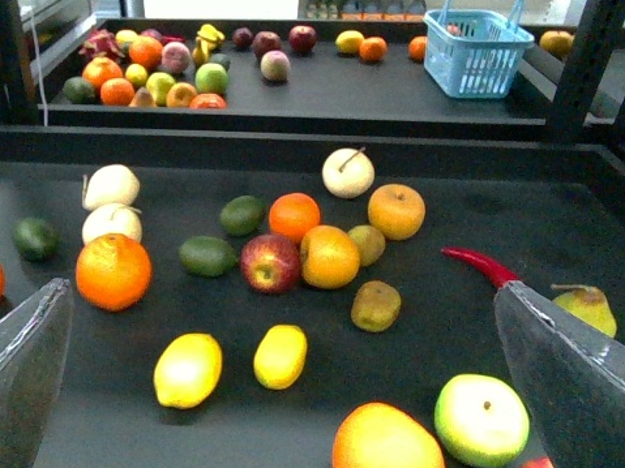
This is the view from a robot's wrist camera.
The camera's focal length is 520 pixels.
1. With scissors working up from the picture's bottom, which of the red apple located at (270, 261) or the lemon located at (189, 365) do they reach first?
the lemon
2. Suppose the picture is spun 180°: on which side of the lemon does the red chilli pepper located at (496, 271) land, right or left?
left
3. Reading the photo as a north-up map, which of the lemon or the red chilli pepper located at (496, 271) would you reach first when walking in from its southern edge?
the lemon
4. Numbering them 1 and 2 from the left in this photo, which gets number 1, the red chilli pepper located at (496, 271) or the lemon?
the lemon
